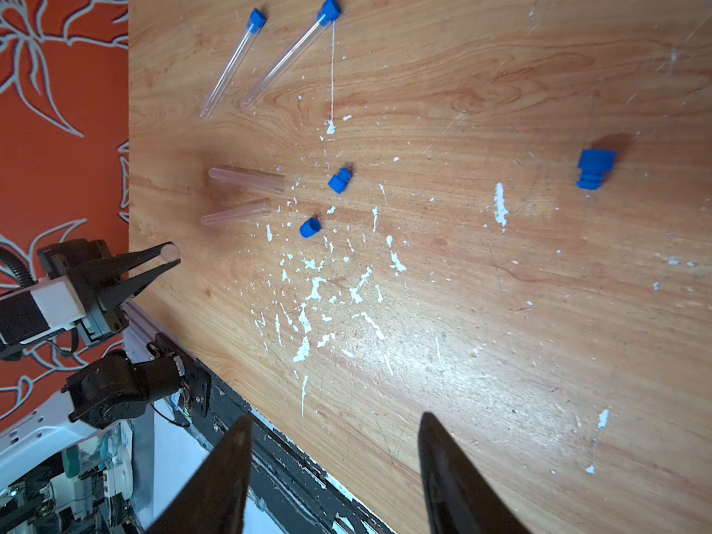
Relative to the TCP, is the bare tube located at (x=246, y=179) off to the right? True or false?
false

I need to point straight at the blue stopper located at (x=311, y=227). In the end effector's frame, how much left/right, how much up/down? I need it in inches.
left by 1.1 inches, down by 0.9 inches

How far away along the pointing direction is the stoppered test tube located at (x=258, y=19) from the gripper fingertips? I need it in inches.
14.2 inches

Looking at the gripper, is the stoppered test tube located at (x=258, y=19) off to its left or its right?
left

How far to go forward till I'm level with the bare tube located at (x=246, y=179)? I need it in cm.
31.6 centimeters

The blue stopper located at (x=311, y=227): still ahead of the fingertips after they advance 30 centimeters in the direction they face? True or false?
false

